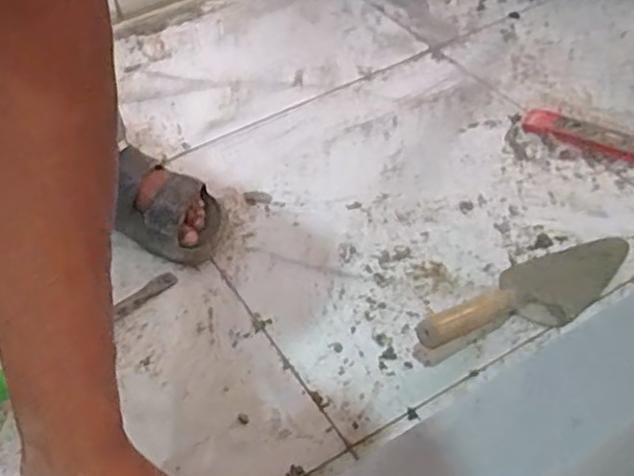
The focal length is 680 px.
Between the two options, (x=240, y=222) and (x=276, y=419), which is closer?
(x=276, y=419)

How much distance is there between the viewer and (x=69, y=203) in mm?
304

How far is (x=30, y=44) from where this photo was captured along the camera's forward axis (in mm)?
285

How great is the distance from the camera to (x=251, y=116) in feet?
3.288

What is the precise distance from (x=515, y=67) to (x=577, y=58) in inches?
3.77

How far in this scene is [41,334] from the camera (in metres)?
0.312

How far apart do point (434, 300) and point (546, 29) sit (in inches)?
22.40

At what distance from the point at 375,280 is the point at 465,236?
12.7 centimetres

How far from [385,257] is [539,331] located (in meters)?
0.191

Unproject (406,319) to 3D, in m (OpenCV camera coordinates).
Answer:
(0.097, 0.090, 0.744)

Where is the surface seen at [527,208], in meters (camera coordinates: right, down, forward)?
(0.257, -0.034, 0.855)

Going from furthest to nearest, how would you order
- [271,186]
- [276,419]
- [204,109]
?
[204,109]
[271,186]
[276,419]

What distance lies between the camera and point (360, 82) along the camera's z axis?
1.039 meters

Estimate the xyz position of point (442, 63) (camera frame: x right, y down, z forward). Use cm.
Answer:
(18.9, -26.2, 106.8)

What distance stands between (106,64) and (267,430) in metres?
0.443

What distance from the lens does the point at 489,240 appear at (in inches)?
32.23

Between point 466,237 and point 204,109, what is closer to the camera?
point 466,237

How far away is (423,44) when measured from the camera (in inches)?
43.47

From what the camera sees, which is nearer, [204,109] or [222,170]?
[222,170]

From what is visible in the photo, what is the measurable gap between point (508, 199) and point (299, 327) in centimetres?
31.8

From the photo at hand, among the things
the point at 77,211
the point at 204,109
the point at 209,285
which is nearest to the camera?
the point at 77,211

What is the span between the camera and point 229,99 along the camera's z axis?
1.026 metres

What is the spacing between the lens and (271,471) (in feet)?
2.060
